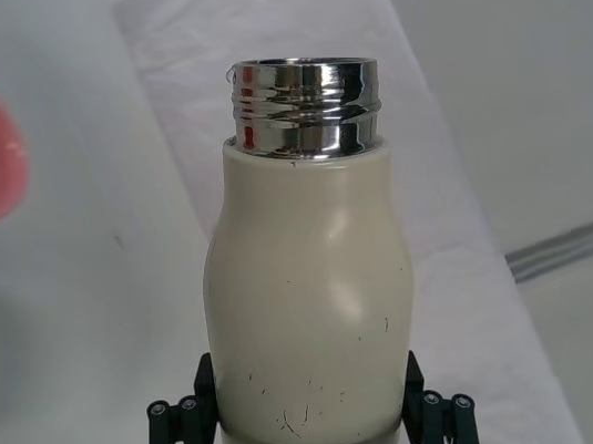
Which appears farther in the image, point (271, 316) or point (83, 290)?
point (83, 290)

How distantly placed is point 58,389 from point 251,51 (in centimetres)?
44.5

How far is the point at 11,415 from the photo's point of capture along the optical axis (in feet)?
0.684

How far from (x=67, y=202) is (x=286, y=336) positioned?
0.249 meters

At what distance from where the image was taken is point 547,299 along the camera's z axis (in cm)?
72.7

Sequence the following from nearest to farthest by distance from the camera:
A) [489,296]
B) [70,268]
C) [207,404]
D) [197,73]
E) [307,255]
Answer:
[307,255], [207,404], [70,268], [489,296], [197,73]

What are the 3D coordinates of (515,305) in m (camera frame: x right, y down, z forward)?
(0.258, 0.098, 0.513)

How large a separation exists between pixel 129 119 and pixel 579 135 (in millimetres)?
680

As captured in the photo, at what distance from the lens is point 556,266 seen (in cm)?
72.0

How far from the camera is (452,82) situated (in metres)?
0.746

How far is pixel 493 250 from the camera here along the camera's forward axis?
0.513 meters

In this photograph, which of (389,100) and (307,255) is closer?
(307,255)

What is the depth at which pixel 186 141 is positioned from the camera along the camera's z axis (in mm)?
572

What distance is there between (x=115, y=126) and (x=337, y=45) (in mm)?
279

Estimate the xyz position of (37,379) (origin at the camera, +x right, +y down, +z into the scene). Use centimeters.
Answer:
(-13.9, 8.4, 22.9)

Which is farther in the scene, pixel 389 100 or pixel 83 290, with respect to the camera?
pixel 389 100

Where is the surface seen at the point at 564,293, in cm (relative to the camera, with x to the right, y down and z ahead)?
(44.4, 11.9, 72.1)

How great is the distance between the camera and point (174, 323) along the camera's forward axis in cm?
37.5

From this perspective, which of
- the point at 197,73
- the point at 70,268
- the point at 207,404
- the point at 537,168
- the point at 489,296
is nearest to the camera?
the point at 207,404

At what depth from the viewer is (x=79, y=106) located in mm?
372

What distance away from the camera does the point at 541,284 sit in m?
0.726

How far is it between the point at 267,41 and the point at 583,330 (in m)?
0.676

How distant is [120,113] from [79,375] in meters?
0.273
